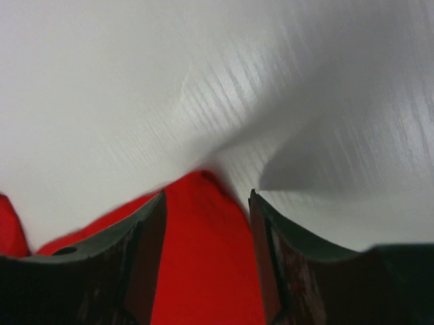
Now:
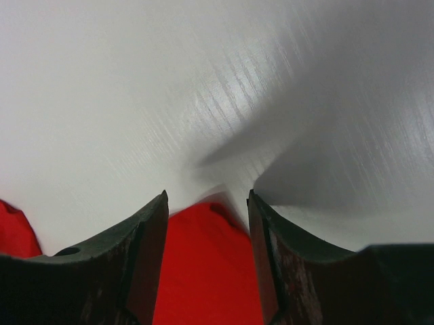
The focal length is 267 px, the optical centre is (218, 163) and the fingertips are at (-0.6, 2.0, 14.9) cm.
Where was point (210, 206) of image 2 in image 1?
[200, 173]
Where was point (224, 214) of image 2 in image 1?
[214, 181]
